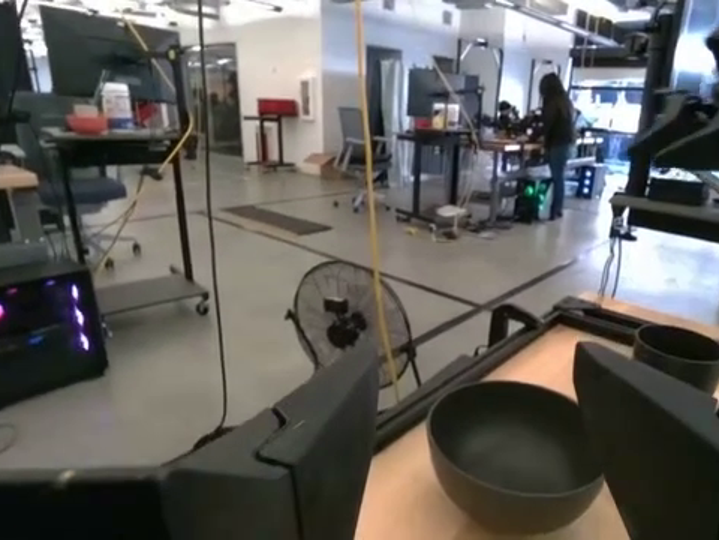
[request] How far away is the bowl seen at (516, 447) from the hand's fingertips?
[reply] 0.374 m
